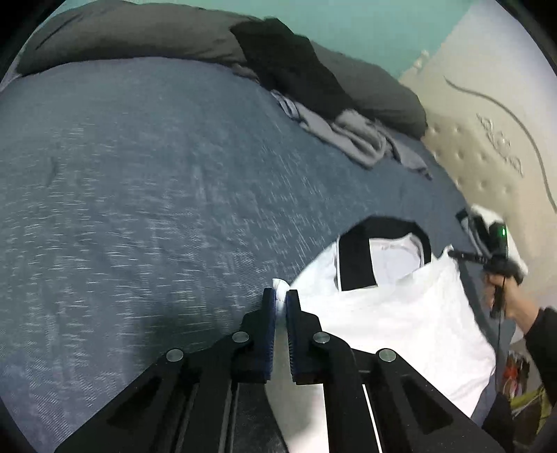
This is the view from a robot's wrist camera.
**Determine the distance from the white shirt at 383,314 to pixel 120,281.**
22.3 cm.

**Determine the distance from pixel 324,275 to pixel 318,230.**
6.0 cm.

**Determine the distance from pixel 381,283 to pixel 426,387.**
18.7 cm.

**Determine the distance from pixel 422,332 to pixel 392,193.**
29.3 cm.

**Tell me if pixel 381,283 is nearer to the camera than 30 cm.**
Yes.

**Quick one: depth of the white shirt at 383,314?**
18.2 cm.

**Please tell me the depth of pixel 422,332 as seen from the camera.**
19.3 cm.

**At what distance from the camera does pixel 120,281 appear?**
11.6 cm.

